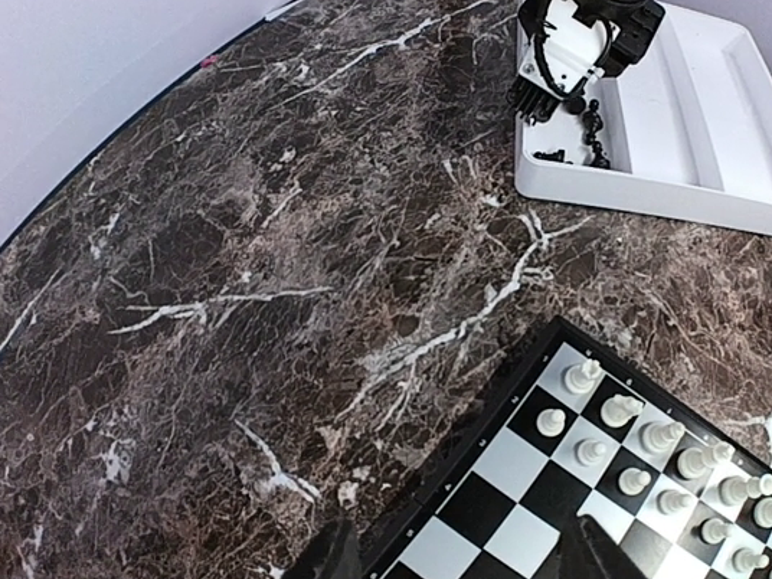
[INFO] gripper approach distance the white tray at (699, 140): 33.1 cm
[INFO] the board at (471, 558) depth estimate: 23.7 cm
[INFO] vertical end effector jog to the white tray in wrist frame: 4.4 cm up
[INFO] claw alignment to the board: 0.9 cm to the right, 14.6 cm down
[INFO] the white tray left/right of gripper: right
